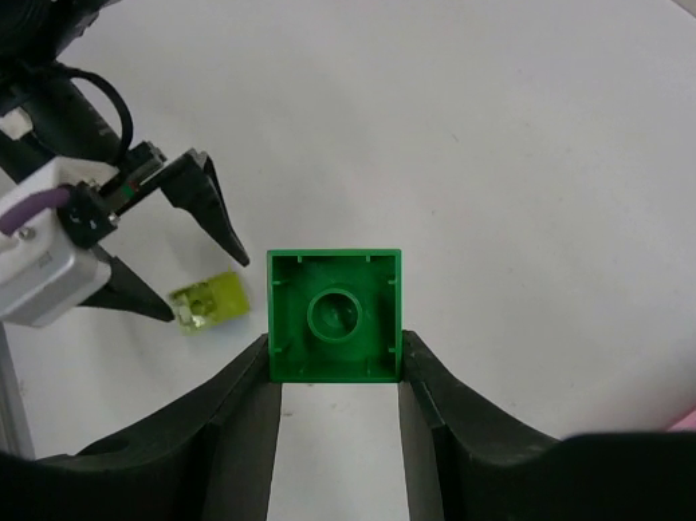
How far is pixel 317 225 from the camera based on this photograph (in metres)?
0.456

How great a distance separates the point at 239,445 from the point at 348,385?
30.3 centimetres

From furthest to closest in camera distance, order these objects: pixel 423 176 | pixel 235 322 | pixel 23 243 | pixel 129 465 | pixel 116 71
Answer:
pixel 116 71 > pixel 423 176 > pixel 235 322 > pixel 23 243 > pixel 129 465

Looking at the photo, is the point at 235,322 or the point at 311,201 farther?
the point at 311,201

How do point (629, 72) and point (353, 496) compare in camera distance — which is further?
point (629, 72)

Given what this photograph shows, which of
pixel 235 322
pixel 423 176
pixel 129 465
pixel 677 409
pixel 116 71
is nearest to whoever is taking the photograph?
pixel 129 465

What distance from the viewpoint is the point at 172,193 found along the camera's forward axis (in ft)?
0.898

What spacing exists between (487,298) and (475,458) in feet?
1.165

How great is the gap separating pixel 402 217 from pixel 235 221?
0.147m

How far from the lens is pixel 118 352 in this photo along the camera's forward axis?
1.400 ft

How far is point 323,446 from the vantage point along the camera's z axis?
0.371 m

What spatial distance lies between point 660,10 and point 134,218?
542 millimetres

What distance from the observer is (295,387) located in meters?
0.393

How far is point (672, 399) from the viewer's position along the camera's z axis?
0.352 meters

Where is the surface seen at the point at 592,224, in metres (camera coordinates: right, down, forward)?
(0.196, -0.029, 0.421)

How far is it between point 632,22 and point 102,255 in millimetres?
528

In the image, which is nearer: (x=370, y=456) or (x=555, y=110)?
(x=370, y=456)

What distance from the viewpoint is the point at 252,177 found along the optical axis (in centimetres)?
48.9

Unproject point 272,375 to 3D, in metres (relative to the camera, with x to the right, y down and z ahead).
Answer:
(-0.018, 0.027, 0.126)

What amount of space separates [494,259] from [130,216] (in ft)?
1.064

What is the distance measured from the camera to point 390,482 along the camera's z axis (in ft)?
1.159

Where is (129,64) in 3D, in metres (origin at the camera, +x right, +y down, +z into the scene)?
(-0.238, -0.213, 0.583)

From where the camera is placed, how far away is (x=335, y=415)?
14.95 inches
